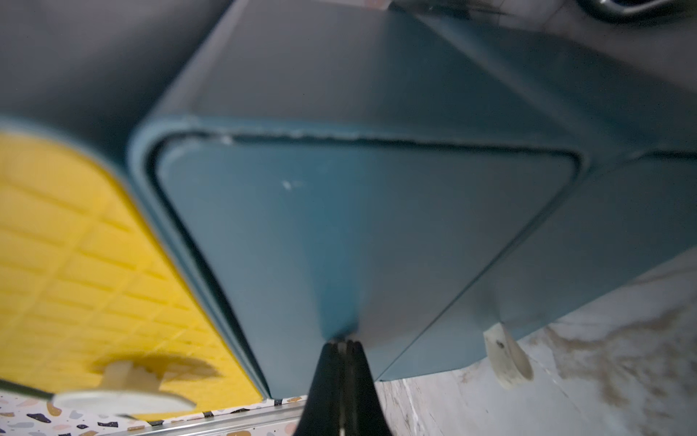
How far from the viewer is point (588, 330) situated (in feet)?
0.364

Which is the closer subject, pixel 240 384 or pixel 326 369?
pixel 326 369

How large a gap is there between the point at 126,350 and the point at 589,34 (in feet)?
0.676

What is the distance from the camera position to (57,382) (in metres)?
0.078

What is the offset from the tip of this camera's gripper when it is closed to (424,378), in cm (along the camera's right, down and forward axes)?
(8.6, 11.0, 16.4)

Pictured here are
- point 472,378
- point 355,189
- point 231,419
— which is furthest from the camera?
point 231,419

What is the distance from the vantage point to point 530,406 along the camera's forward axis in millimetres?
140

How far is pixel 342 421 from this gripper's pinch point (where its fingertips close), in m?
0.033

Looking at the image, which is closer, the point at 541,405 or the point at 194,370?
the point at 194,370

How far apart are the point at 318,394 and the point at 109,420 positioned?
0.870 m

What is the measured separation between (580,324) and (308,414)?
0.131m

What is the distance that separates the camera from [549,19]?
0.122 metres

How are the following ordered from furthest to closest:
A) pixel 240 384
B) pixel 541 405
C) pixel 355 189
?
pixel 541 405, pixel 240 384, pixel 355 189

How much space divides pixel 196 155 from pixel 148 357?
73mm

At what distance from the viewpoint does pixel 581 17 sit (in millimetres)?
108

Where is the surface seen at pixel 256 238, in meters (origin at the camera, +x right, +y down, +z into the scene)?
(-0.018, 0.004, 0.051)

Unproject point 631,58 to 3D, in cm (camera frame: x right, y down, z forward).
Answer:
(11.1, -5.7, 9.4)

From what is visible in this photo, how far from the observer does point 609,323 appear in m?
0.104

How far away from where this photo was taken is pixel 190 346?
75mm

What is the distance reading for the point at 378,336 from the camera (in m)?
0.099

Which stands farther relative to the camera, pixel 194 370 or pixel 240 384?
pixel 240 384

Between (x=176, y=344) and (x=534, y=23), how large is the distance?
20.7 cm

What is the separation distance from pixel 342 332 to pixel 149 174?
0.076 metres

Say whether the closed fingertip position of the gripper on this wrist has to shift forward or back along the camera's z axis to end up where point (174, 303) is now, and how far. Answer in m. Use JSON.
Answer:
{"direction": "back", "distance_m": 0.037}

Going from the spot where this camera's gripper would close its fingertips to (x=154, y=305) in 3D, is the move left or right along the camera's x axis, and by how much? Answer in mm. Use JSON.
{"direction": "left", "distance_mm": 46}

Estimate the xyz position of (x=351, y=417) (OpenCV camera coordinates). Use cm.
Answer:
(0.2, 4.7, 6.1)

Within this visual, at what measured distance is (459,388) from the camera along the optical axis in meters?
0.202
